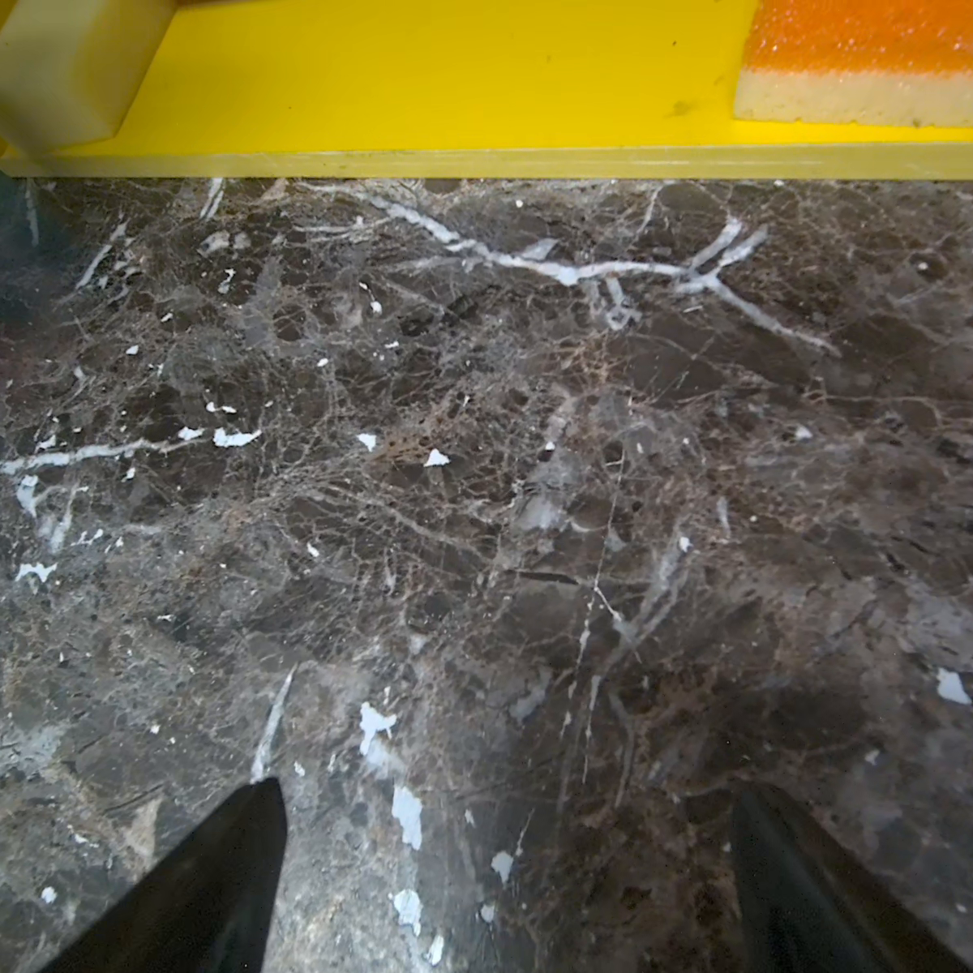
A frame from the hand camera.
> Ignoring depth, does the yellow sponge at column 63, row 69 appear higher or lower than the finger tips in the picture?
Higher
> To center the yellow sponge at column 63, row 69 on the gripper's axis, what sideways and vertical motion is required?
20.6 cm left and 14.4 cm up
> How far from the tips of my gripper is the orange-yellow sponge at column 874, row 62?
Approximately 20.6 cm
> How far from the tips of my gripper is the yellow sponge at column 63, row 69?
Approximately 36.2 cm
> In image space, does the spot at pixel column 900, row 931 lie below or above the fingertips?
Below
